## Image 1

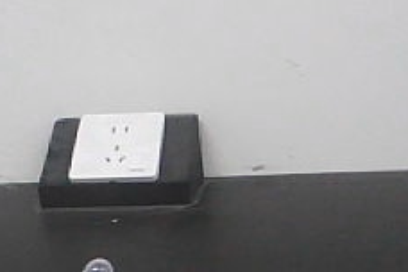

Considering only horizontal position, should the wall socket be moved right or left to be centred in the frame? Right.
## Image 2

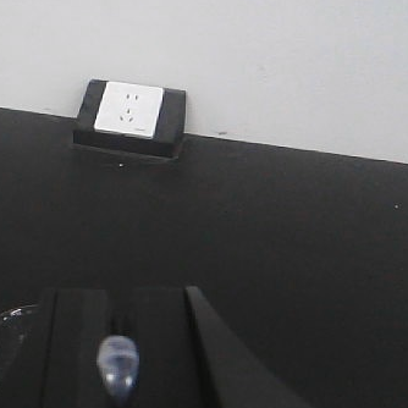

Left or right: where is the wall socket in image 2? Left.
